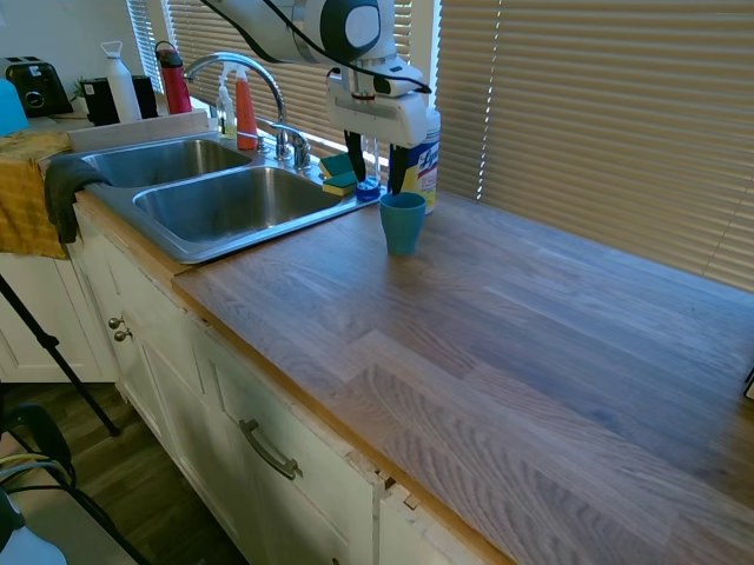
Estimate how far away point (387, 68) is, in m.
0.655
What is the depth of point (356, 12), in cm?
56.3
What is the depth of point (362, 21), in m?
0.576
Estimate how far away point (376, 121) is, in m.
0.718
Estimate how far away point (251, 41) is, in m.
0.623
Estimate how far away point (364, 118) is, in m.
0.734
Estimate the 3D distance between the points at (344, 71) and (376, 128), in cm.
9.6
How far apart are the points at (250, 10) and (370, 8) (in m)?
0.153
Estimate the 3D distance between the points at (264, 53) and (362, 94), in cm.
14.9
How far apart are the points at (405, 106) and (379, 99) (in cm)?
4.6
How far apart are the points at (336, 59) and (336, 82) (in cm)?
16.3
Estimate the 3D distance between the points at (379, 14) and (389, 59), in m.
0.070
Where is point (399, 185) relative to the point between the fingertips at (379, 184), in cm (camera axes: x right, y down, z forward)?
3.3, 1.0, -3.7
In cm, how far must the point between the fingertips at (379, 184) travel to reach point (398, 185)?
5.2
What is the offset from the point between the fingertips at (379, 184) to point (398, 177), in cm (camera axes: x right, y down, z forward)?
3.1, 0.0, -5.3
